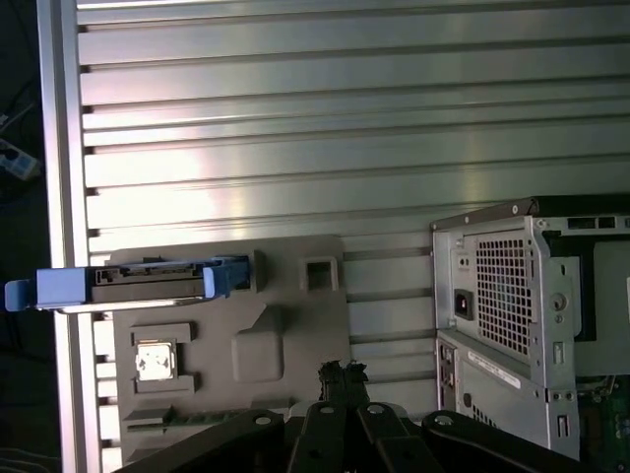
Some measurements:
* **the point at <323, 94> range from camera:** 14.9 inches
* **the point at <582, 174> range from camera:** 15.1 inches
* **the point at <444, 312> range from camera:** 14.4 inches
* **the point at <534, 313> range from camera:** 8.4 inches
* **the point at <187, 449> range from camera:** 3.6 inches
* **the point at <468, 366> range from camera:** 11.7 inches
